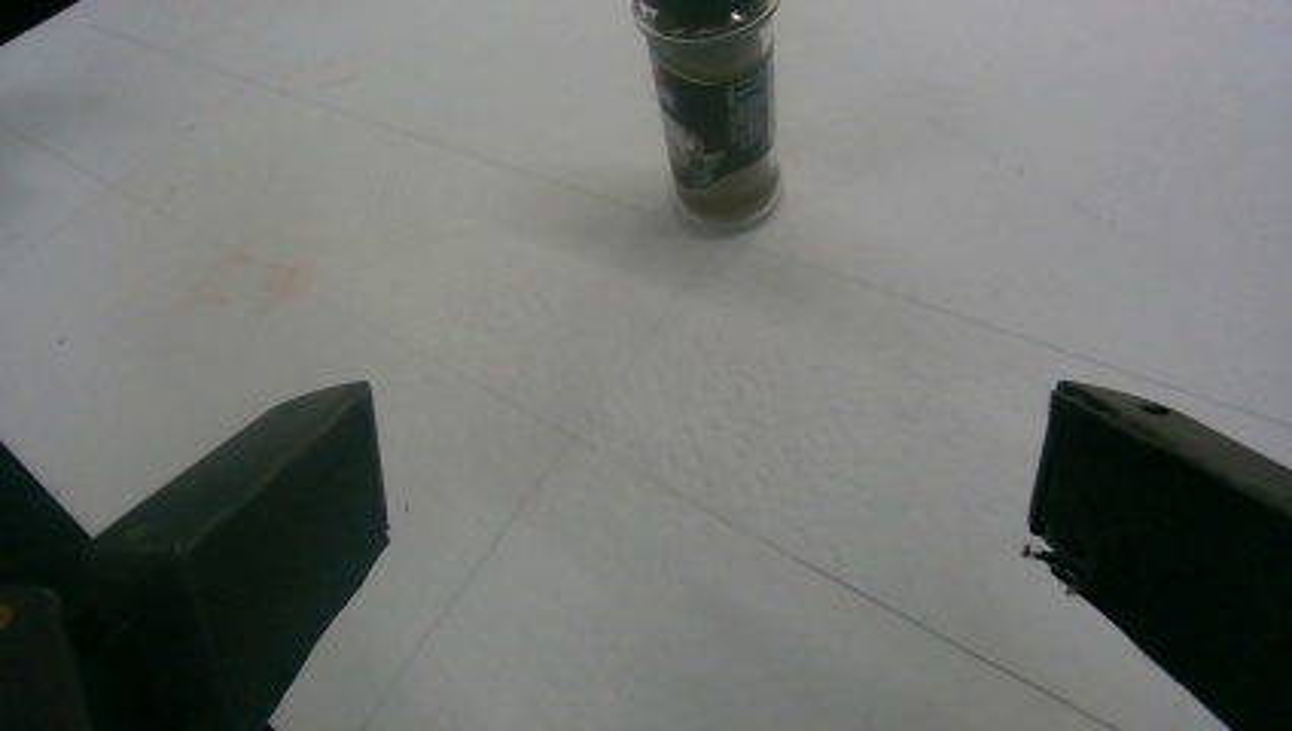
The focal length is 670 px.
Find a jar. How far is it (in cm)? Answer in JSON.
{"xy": [705, 35], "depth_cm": 17.9}
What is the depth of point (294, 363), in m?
0.246
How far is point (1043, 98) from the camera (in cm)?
24.9
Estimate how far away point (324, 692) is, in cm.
17.7
